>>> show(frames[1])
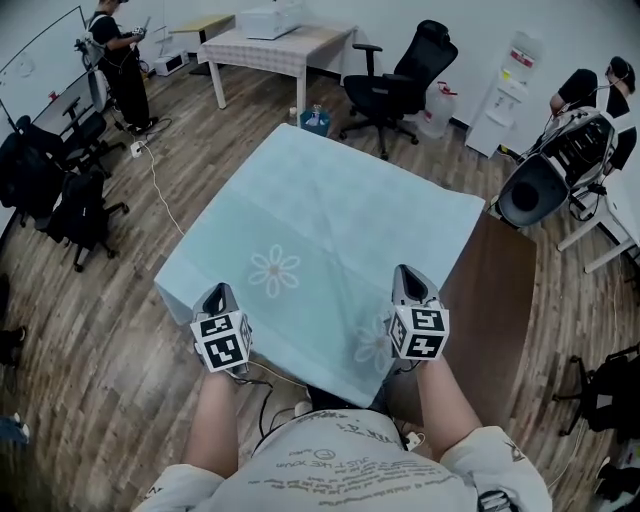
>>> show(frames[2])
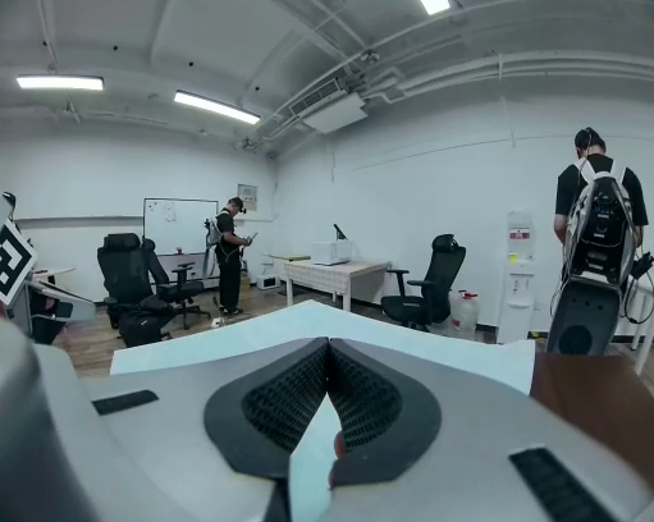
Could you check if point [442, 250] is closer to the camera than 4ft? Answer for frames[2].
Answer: No.
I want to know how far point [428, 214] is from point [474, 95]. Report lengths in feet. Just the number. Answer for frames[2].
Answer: 5.5
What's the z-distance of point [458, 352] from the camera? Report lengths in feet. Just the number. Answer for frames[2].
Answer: 1.5
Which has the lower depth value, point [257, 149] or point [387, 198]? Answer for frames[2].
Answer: point [387, 198]
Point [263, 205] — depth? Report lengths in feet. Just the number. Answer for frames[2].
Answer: 13.7
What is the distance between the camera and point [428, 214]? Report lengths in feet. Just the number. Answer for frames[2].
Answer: 7.1
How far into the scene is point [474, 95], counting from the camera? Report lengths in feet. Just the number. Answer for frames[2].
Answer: 4.9
